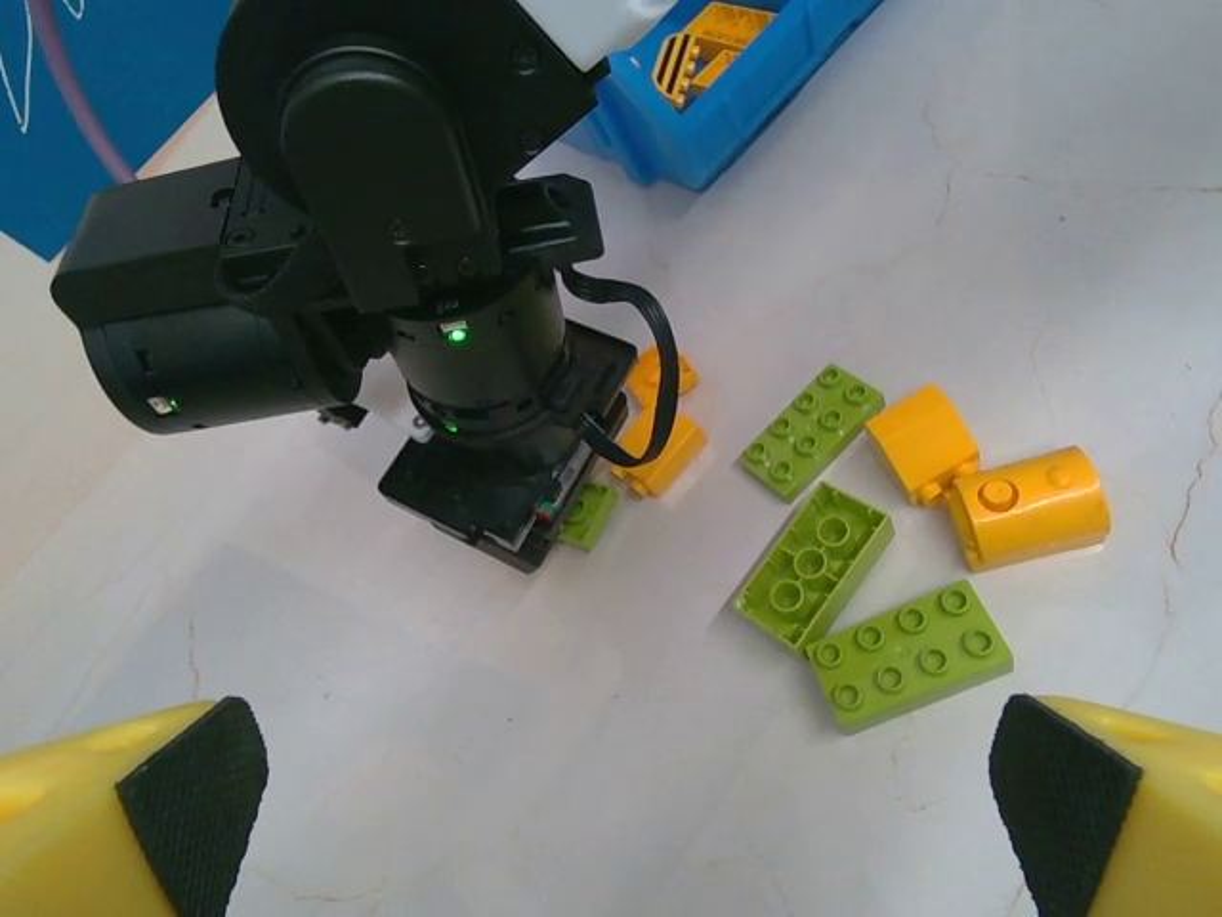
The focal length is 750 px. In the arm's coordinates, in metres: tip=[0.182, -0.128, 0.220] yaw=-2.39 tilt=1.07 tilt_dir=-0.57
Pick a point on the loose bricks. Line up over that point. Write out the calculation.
Loose bricks: at (818, 560)
Where the gripper would land: (882, 861)
Gap right in the picture ≈ -0.003 m
Gap up in the picture ≈ 0.105 m
Picture right, in the arm's axes = (cos(yaw), sin(yaw)) = (cos(-2.39), sin(-2.39)) = (-0.731, -0.683)
Picture up, in the arm's axes = (-sin(yaw), cos(yaw)) = (0.683, -0.731)
Move = gap right · picture right + gap up · picture up = -0.003 · (-0.731, -0.683) + 0.105 · (0.683, -0.731) = (0.074, -0.075) m
Goal = tip + move = (0.182, -0.128) + (0.074, -0.075) = (0.256, -0.203) m
Distance to move = √(0.074² + (-0.075)²) = 0.105 m
Lined up already (within 0.02 m)? 0.105 ≥ 0.02, so no
